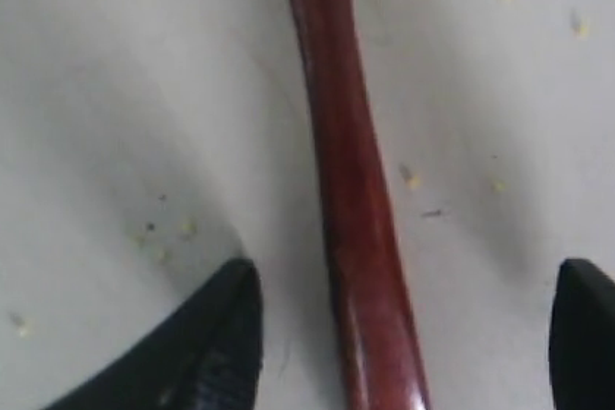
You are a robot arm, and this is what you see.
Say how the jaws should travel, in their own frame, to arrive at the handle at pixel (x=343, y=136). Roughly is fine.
1 cm left / 3 cm up / 0 cm forward
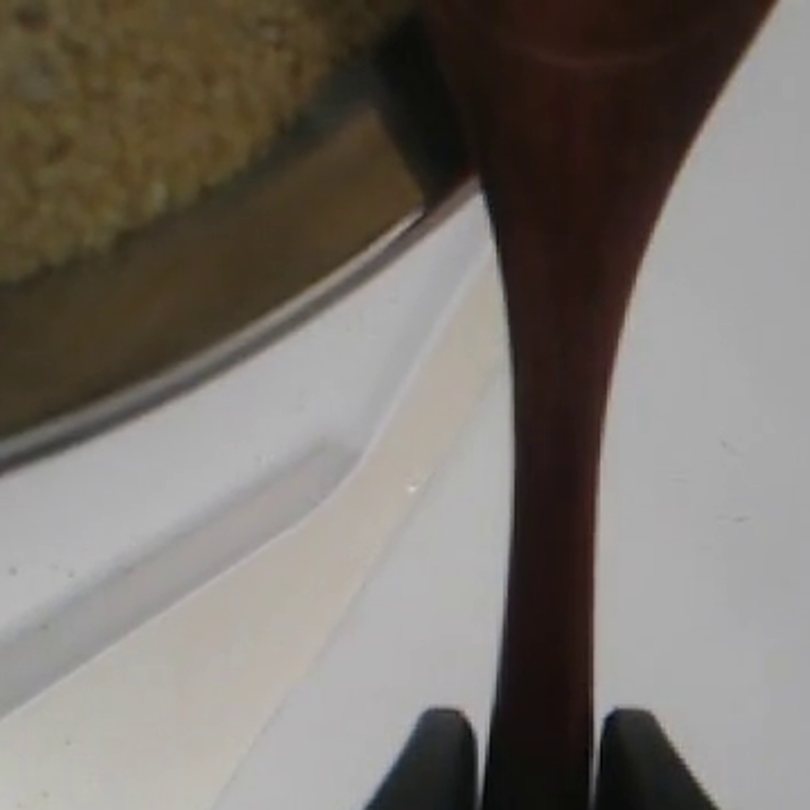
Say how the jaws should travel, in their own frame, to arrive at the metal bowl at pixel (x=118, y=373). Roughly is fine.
3 cm left / 5 cm up / 2 cm back
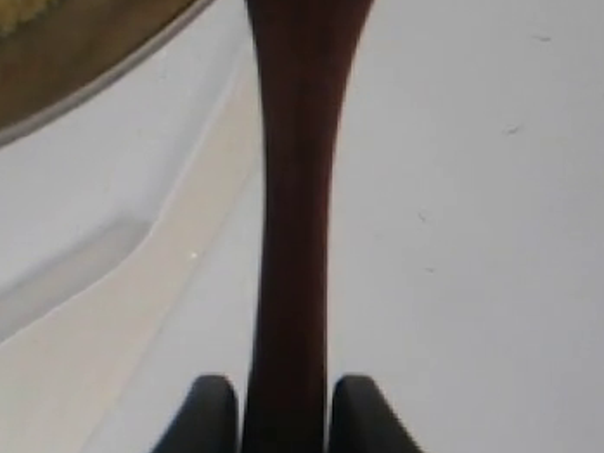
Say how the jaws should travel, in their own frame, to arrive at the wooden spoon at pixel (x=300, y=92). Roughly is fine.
0 cm right / 5 cm up / 1 cm forward
